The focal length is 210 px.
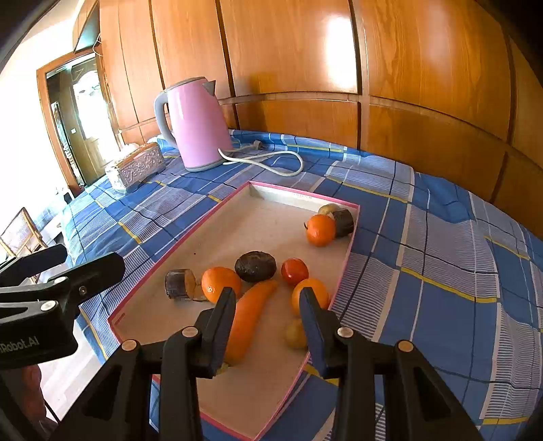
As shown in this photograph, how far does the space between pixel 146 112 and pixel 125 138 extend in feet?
1.505

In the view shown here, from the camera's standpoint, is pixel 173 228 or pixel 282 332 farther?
pixel 173 228

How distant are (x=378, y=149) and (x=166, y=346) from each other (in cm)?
52.3

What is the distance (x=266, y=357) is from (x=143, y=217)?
351 mm

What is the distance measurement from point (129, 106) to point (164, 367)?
53.30 inches

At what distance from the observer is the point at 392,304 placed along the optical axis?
0.183 metres

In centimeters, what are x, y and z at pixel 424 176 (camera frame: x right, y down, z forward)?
(34.6, -13.2, 34.9)

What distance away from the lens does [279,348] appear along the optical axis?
0.166 m

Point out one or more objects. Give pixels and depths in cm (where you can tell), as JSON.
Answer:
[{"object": "pink kettle", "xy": [197, 125], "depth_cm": 42.5}, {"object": "red fruit", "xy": [295, 270], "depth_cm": 20.4}, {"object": "pale fruit", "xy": [327, 208], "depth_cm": 27.8}, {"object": "dark round fruit", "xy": [255, 266], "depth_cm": 20.7}, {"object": "pink-rimmed tray", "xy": [340, 267]}, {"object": "dark cut stub", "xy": [179, 283], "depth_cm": 19.6}]

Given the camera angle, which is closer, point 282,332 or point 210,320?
point 210,320

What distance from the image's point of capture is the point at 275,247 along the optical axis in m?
0.262

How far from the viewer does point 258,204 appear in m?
0.336

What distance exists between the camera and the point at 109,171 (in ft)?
1.538

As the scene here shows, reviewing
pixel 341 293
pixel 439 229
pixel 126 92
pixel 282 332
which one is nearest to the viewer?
pixel 282 332

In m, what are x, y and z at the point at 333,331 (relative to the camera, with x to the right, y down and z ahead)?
(0.028, 0.040, 0.079)

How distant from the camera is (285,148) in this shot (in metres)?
0.533

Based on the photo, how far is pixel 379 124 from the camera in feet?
1.221

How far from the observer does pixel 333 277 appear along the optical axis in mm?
218
